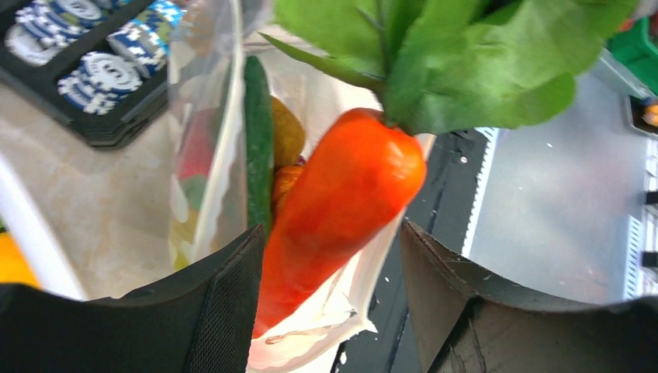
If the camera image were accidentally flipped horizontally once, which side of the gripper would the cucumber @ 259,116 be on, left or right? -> right
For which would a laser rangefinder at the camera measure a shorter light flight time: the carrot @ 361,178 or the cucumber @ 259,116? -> the carrot
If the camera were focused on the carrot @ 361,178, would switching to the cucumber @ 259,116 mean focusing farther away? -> yes
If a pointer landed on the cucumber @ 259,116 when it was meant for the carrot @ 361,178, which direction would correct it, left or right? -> right
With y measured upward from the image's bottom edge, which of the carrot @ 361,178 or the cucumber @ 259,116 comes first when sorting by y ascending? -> the carrot
